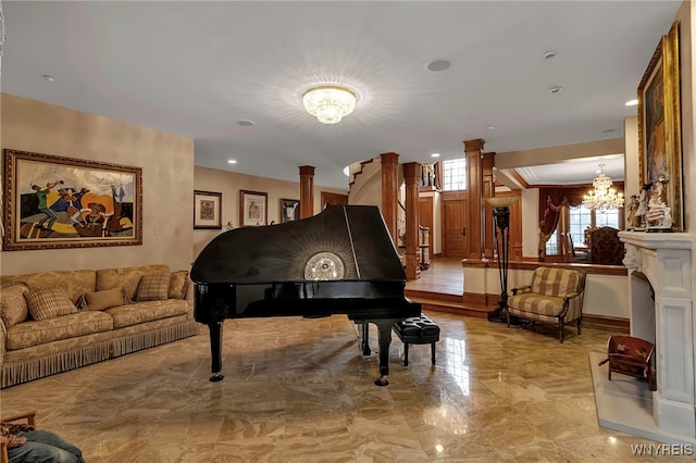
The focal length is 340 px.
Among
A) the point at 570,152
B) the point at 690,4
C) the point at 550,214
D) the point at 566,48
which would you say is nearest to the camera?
the point at 690,4

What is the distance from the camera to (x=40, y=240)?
3865 millimetres

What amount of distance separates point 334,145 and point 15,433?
16.7ft

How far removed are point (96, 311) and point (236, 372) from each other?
1769mm

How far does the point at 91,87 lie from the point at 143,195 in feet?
5.29

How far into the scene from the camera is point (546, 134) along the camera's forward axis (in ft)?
17.3

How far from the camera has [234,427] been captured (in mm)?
2457

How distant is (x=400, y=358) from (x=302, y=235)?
1.75m

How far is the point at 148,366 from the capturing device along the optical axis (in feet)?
11.6

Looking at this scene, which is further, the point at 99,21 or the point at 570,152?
the point at 570,152

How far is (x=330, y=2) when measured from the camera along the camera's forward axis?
2.25 m

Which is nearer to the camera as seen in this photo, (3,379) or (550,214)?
(3,379)

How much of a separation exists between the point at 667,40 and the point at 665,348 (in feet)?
7.20

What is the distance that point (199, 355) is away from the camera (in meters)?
3.84

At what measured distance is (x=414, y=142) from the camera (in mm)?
5766

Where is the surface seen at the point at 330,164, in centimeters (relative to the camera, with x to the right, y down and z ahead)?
(-40, -148, 760)

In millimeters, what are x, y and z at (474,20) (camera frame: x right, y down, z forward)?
(903, -1507, 2445)

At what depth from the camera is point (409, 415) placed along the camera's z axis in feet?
8.50

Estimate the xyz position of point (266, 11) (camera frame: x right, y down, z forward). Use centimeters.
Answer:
(-55, -150, 233)

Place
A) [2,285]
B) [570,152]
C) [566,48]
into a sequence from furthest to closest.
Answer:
[570,152]
[2,285]
[566,48]

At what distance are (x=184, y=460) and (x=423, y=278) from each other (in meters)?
6.10

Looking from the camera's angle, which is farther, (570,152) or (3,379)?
(570,152)

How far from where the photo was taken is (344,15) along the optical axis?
239 cm
